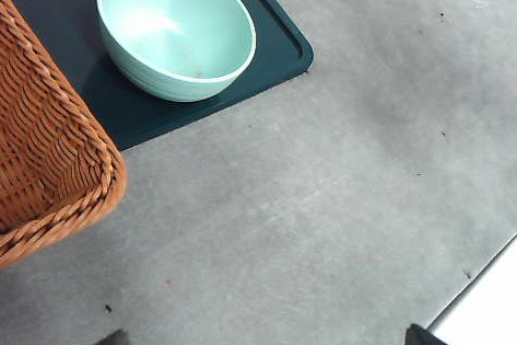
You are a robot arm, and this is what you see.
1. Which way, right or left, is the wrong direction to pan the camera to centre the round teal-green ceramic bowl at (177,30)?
Right.
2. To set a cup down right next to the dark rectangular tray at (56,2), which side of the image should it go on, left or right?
Left.
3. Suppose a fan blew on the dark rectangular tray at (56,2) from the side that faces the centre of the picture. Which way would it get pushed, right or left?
Left.
